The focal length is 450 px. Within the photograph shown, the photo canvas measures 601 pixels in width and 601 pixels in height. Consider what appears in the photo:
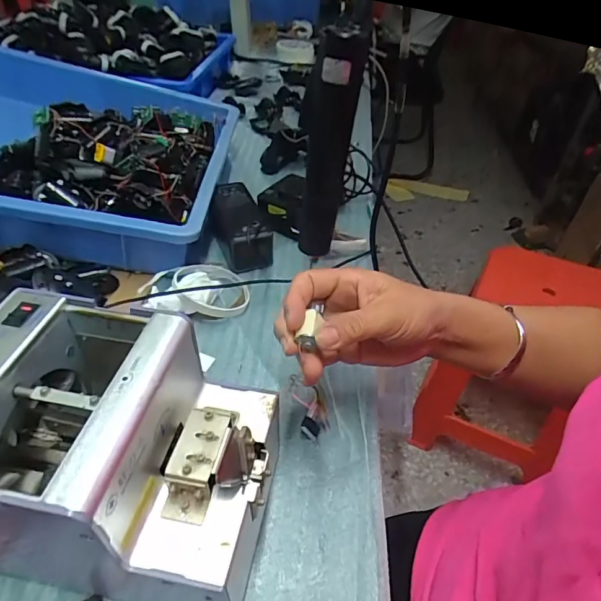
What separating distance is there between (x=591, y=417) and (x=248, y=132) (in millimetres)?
713

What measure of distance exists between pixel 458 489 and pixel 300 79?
1002mm

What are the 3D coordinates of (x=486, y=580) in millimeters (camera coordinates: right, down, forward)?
(138, 207, 336)

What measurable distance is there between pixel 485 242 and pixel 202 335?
5.284 ft

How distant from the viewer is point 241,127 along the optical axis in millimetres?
812

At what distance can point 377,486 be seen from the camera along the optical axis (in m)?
0.354

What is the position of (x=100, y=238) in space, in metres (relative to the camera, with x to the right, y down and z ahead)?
(-0.210, -0.066, 0.476)

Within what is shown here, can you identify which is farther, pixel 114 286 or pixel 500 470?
pixel 500 470

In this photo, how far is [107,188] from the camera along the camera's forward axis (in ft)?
1.686

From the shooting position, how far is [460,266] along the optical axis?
171.4cm

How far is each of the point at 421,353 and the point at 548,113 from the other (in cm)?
164.8

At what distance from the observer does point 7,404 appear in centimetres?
25.6

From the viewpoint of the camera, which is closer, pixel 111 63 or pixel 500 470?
pixel 111 63

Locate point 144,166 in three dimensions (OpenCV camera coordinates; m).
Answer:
(-0.177, -0.151, 0.513)

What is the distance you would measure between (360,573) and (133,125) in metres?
0.536

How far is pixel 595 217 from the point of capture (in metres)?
1.377

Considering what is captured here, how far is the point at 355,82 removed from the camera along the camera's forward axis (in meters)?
0.357

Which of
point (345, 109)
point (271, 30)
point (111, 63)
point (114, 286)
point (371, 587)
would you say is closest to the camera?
point (371, 587)

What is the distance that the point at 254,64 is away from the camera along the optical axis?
3.577ft

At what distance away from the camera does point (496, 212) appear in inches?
74.87

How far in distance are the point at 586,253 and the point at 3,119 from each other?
1524 millimetres

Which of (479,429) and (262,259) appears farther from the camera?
(479,429)

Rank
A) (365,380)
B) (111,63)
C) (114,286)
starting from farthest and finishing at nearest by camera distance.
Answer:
(111,63) → (114,286) → (365,380)
